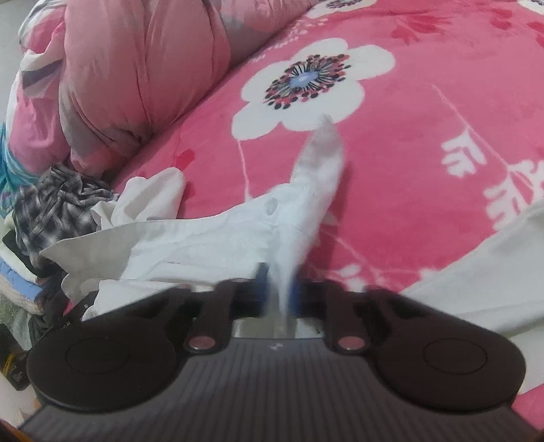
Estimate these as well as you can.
(1) So how far is the surface at (283, 7) from the surface at (393, 237)?
A. 0.14 m B. 1.20 m C. 0.59 m D. 0.29 m
Solution: C.
(2) So how far is the surface at (477, 240) from the surface at (417, 86)?
A. 0.07 m B. 0.11 m C. 0.17 m D. 0.04 m
Solution: C.
(3) So how far is the surface at (189, 50) from the surface at (201, 213)?
A. 0.26 m B. 0.38 m C. 0.56 m
Solution: B.
(4) Estimate how far from the lens the surface at (201, 213) is.
A. 0.14 m B. 0.07 m C. 0.55 m D. 0.28 m
Solution: D.
(5) Where along the depth axis is the surface at (417, 86), counting from the camera?
A. 0.13 m B. 0.20 m C. 0.31 m
Solution: B.
(6) Quick one: the surface at (393, 237) or the surface at (283, 7), which is farther out from the camera?
A. the surface at (283, 7) B. the surface at (393, 237)
Solution: A.
